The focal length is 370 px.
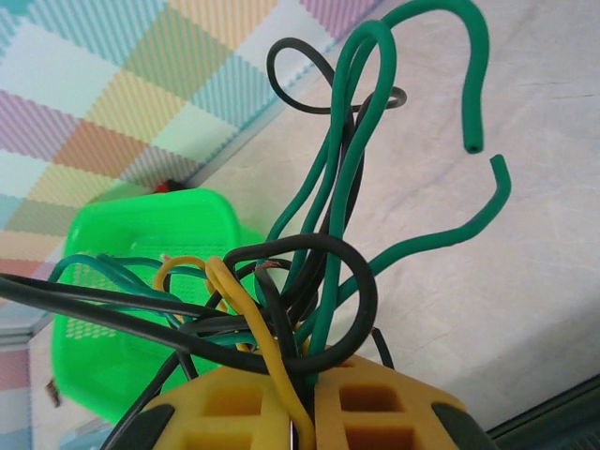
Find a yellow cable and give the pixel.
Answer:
(265, 336)

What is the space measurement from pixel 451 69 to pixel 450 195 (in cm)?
12.1

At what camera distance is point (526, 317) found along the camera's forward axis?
0.925 ft

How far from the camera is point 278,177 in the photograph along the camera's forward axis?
0.45 meters

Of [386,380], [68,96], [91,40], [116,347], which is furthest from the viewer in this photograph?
[116,347]

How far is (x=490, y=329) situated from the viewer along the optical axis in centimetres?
29.5

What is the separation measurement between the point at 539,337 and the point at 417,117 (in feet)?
0.71

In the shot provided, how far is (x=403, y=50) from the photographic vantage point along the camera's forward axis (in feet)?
1.24

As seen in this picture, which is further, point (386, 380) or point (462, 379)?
point (462, 379)

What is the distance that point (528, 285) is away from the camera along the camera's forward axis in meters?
0.28

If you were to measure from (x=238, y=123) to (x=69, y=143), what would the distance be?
0.703 feet

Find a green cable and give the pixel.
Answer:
(351, 167)

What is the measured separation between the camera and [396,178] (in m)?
0.36

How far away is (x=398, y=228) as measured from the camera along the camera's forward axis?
0.35 m

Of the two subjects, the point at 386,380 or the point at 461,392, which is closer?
the point at 386,380

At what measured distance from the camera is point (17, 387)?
0.83 metres

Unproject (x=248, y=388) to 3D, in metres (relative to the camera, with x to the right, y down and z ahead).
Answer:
(-0.009, 0.032, 0.071)

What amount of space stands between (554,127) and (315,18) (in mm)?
272

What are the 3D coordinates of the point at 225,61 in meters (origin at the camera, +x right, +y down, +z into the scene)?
(-0.081, -0.191, 0.425)
